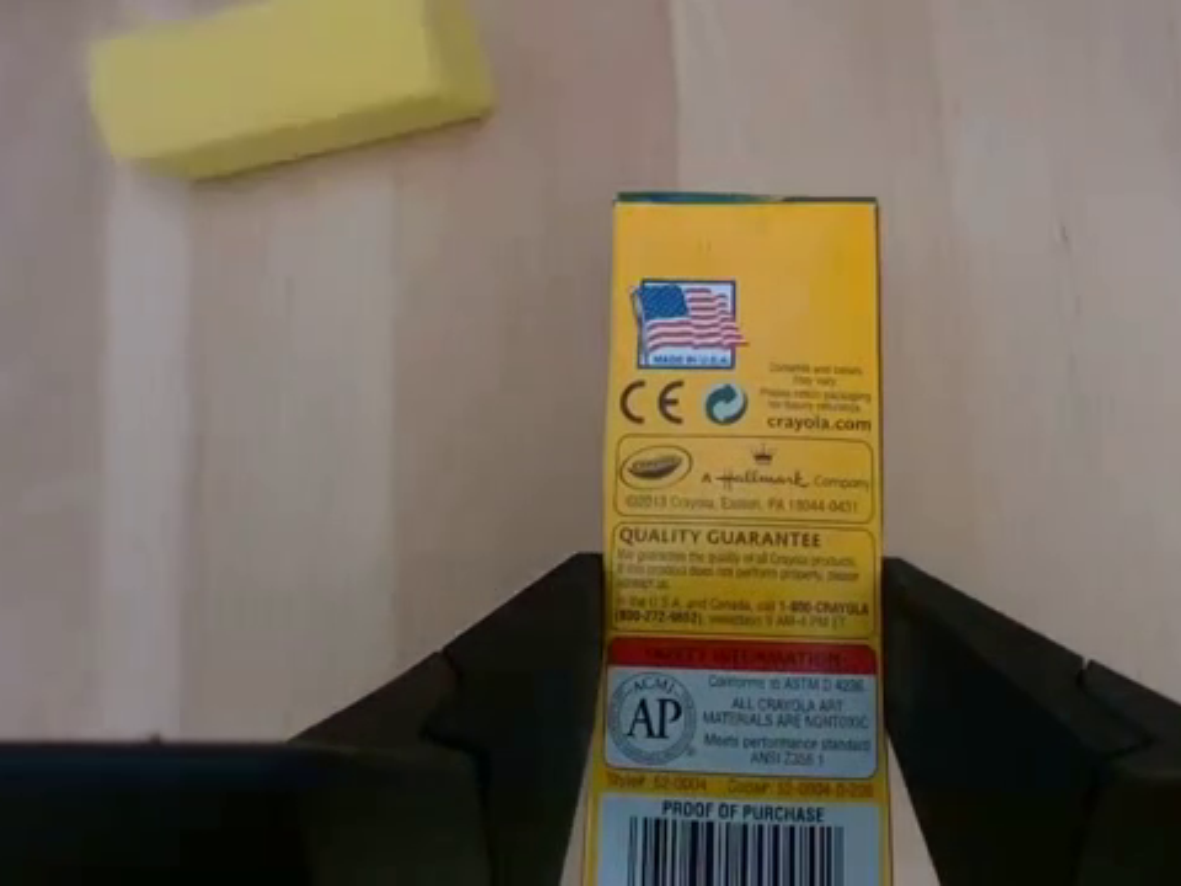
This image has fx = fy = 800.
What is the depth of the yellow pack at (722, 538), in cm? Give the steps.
True size: about 3.4 cm
Opposite edges: (606, 538), (882, 538)
Apparent size = 882 - 606 = 276 px
Distance from the camera = focal length * true size / apparent size = 800 * 3.4 / 276 = 9.9 cm
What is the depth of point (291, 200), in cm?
13.2
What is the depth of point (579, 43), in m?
0.140
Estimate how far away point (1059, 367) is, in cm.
13.7
